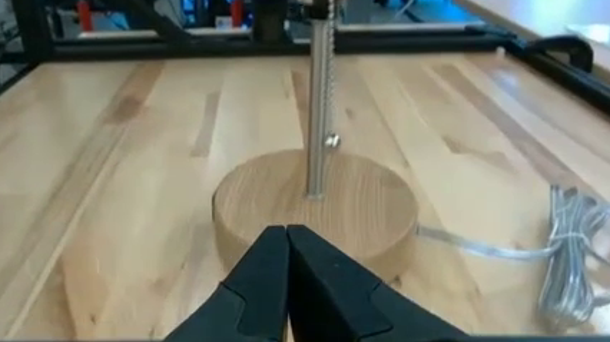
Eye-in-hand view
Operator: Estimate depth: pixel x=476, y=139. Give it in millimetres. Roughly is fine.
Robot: 491 millimetres
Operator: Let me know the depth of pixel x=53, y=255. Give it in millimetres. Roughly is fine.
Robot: 316 millimetres
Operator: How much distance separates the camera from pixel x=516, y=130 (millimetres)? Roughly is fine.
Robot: 511 millimetres
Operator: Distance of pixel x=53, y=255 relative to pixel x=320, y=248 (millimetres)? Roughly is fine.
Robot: 290 millimetres
